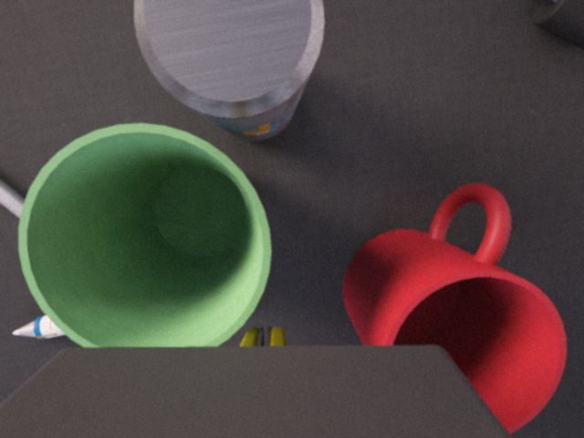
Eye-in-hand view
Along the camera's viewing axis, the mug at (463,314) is 24.5 cm out.
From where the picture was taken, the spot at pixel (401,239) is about 22.5 cm away.
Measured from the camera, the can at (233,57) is 10.1 cm away.
